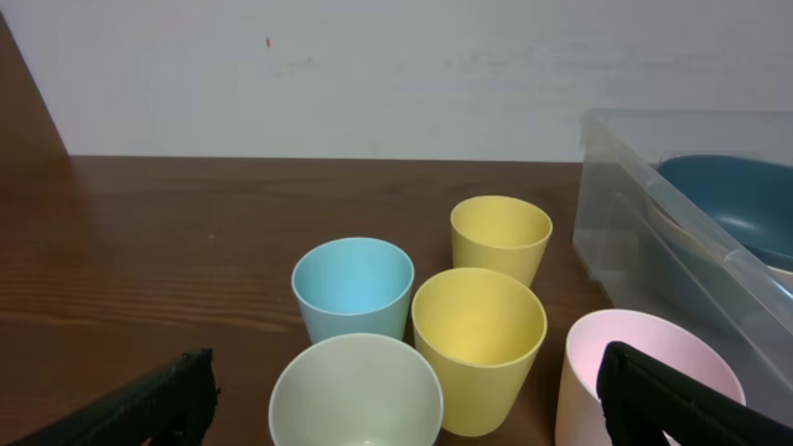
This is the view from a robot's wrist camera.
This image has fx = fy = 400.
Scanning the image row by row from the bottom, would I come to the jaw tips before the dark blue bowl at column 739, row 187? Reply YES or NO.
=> YES
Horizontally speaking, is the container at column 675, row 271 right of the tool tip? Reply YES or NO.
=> YES
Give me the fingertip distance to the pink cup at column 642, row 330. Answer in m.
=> 0.190 meters
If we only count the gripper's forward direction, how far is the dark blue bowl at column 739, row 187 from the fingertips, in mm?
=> 279 millimeters
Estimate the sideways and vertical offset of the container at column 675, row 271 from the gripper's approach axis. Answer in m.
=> 0.170 meters to the right and 0.062 meters down
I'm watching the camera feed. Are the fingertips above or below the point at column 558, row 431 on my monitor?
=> above
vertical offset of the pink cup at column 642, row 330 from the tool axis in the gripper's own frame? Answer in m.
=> 0.080 meters down
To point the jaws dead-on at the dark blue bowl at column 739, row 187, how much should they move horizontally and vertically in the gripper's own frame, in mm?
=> 317 millimeters to the right and 61 millimeters down
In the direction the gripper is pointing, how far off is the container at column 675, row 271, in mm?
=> 136 millimeters
